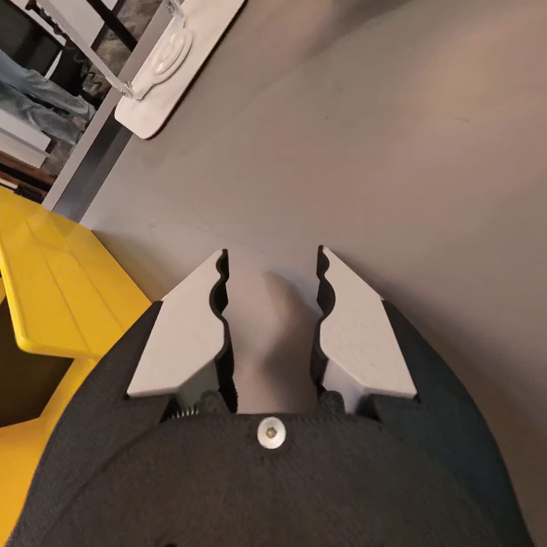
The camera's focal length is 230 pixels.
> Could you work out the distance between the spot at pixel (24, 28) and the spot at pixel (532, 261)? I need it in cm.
309.9 cm
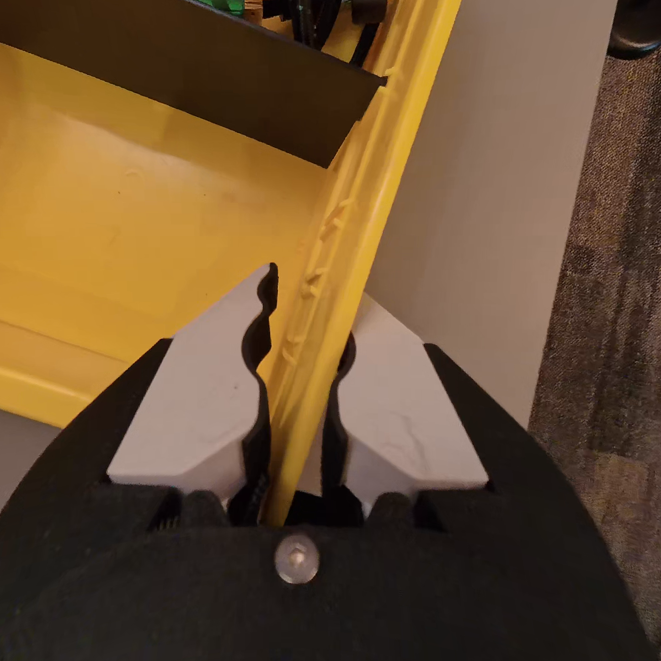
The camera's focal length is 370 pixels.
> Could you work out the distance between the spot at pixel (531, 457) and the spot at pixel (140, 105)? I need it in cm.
20.8 cm
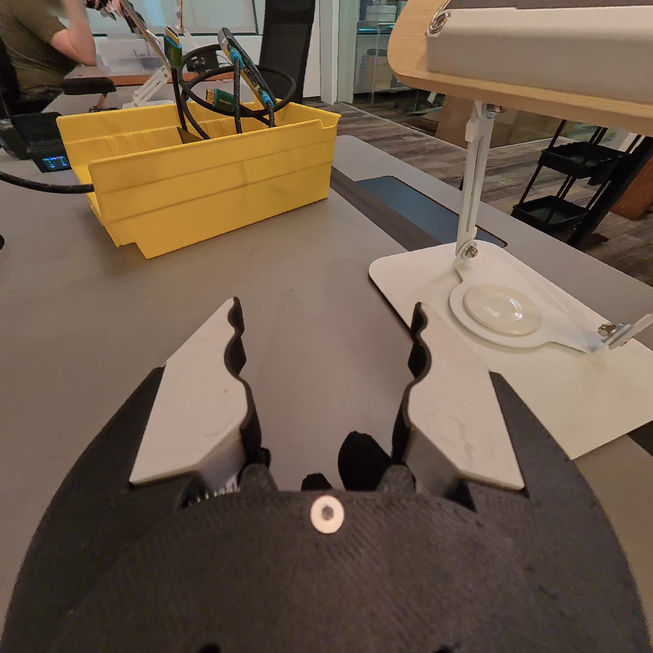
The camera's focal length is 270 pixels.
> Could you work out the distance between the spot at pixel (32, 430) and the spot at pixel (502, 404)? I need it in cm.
26.5 cm
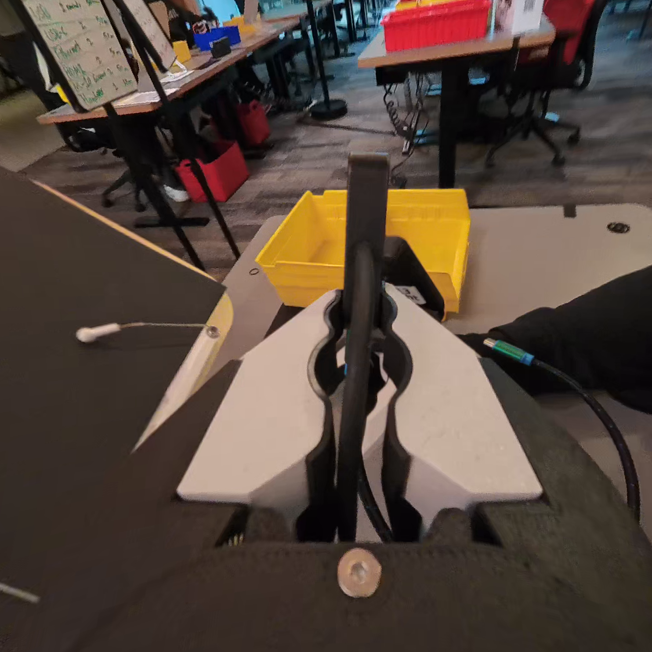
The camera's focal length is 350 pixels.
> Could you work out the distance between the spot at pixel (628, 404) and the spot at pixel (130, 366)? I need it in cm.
49.1 cm
